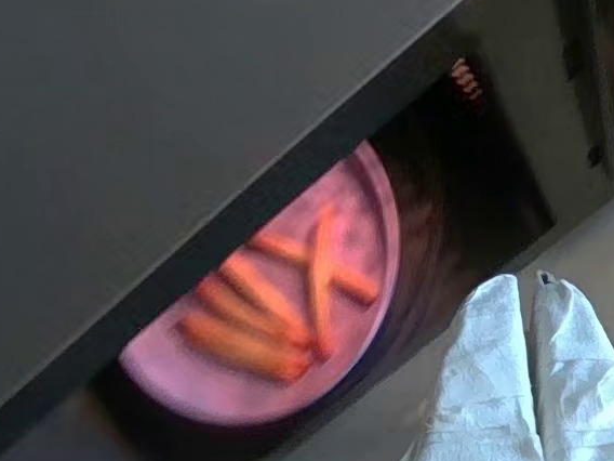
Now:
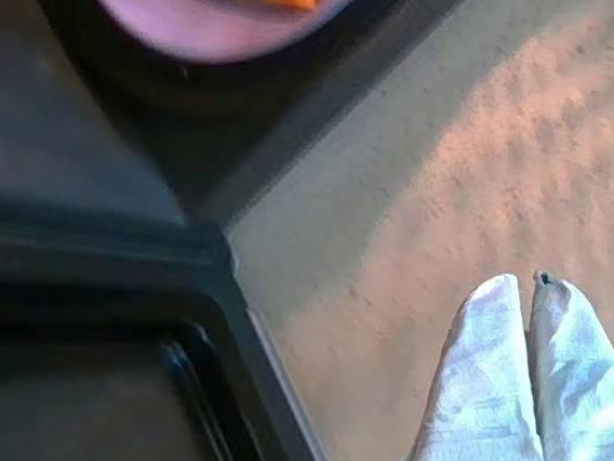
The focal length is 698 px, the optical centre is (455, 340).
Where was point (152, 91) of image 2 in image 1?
[162, 427]
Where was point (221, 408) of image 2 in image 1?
out of view
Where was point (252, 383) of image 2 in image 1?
out of view
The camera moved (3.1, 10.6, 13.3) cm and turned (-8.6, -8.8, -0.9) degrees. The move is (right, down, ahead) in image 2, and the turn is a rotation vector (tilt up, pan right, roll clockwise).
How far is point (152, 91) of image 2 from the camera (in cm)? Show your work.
Same point in image 1: (162, 427)
Lens distortion: small
Without the rotation = (162, 427) rotated by (8.6, 8.8, 0.9) degrees = (283, 316)
Disparity in y = 316 - 91 = 225 px
Pixels from centre = 316 - 340 = -24 px
Depth = (focal length * move down - pixels from centre * move ahead) / disparity = (698 * 10.6 - (-24) * 13.3) / 225 = (7398.8 - (-319.2)) / 225 = 7718 / 225 = 34.3 cm
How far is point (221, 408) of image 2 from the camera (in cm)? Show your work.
Same point in image 1: out of view, so can't triangulate
Estimated depth ~ 38.0 cm
